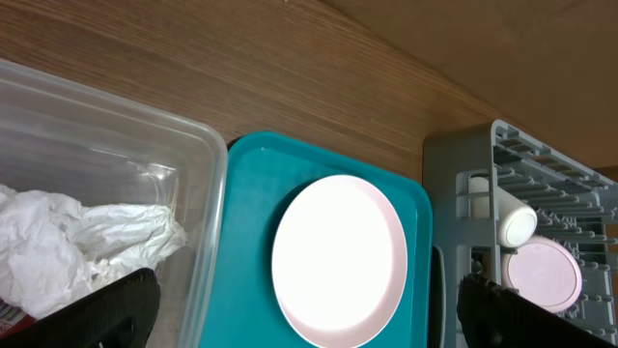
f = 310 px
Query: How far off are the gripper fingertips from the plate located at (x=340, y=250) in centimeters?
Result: Roughly 28.0cm.
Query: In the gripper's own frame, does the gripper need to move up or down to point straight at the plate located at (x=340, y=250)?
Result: Down.
